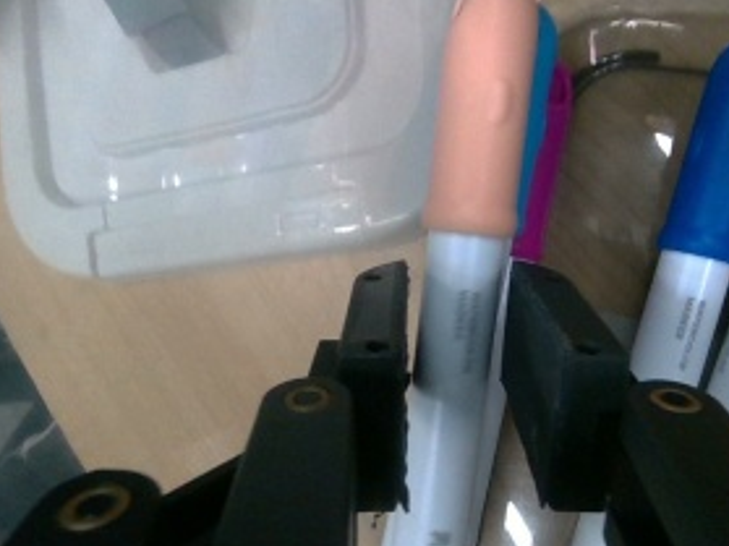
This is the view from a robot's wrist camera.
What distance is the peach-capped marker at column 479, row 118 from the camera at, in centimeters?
11.2 centimeters
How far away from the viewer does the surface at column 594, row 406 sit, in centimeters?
7.2 centimeters
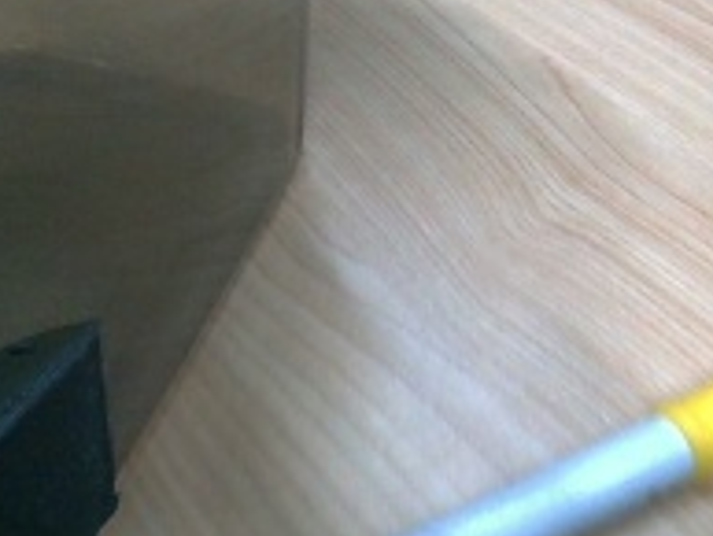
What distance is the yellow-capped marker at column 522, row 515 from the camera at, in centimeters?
15.0 centimeters
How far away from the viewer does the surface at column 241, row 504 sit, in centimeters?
16.6 centimeters
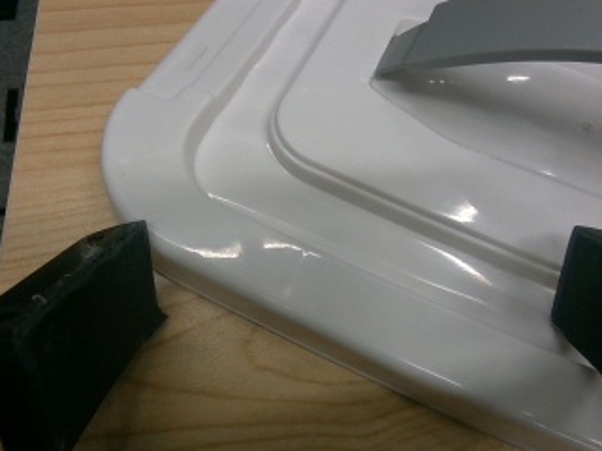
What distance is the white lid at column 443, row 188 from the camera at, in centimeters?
11.0 centimeters
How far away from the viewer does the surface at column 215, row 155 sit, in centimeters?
11.4 centimeters
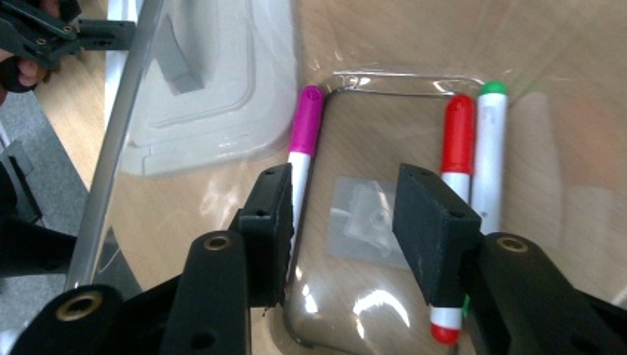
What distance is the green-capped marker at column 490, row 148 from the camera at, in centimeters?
17.7 centimeters
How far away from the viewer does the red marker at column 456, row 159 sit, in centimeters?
17.8 centimeters
